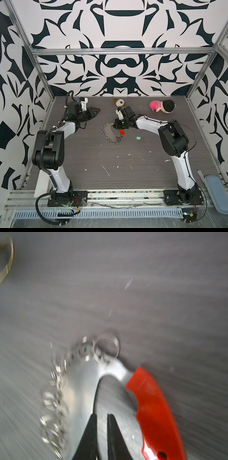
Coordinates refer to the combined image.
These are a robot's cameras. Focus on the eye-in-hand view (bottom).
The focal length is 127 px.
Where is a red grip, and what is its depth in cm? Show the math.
Location: (155, 409)
Edge pixels: (138, 421), (171, 411)
Apparent size = √((171 − 138)² + (421 − 411)²) = 34 px
Physical size ≈ 2.5 cm
Depth = focal length × physical size ÷ apparent size = 127 × 2.5 ÷ 34 = 9.3 cm
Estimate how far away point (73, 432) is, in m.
0.141
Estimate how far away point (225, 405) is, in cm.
8.1
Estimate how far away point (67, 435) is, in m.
0.145
